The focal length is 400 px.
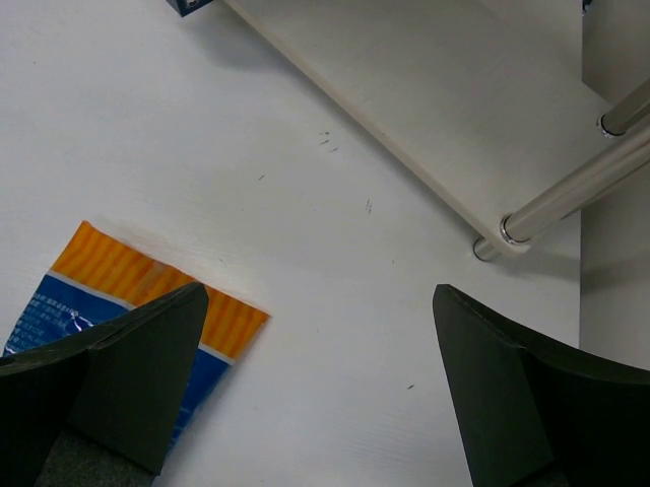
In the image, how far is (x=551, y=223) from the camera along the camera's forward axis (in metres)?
0.30

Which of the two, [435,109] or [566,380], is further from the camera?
[435,109]

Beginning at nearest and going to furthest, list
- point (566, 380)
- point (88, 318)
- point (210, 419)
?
point (566, 380)
point (88, 318)
point (210, 419)

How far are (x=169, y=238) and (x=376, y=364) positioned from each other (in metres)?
0.24

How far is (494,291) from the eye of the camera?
402 millimetres

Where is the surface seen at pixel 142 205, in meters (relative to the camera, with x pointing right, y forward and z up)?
(-0.195, 0.404, 0.036)

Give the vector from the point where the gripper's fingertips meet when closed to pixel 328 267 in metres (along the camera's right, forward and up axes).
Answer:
(0.000, 0.249, -0.007)

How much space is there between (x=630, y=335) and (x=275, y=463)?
344mm

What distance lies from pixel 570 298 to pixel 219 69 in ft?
1.50

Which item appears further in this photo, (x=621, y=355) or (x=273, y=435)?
(x=621, y=355)

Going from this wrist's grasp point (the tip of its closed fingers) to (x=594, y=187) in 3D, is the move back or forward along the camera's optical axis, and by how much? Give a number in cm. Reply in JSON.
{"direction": "forward", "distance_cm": 10.2}

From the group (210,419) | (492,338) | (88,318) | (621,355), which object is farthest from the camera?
(621,355)

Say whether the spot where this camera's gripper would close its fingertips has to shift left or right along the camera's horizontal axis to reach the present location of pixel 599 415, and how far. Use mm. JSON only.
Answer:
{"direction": "right", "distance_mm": 44}

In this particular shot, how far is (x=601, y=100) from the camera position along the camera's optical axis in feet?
1.30

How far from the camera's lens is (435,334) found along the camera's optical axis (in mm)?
386

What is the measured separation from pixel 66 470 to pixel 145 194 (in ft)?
1.22

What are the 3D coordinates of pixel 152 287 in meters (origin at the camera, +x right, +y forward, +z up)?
(-0.152, 0.333, -0.039)

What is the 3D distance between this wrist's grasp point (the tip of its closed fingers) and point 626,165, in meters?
0.20

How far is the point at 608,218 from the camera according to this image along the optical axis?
424 mm

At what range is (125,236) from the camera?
15.48 inches

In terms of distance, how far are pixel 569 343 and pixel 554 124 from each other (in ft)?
0.71

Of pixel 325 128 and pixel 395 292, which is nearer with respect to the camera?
pixel 395 292

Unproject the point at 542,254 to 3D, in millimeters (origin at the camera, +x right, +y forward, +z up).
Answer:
(219, 416, -14)

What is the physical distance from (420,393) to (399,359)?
0.04 meters

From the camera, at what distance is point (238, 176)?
1.377ft

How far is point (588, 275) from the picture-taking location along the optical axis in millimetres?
431

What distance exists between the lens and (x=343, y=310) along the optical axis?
1.270 ft
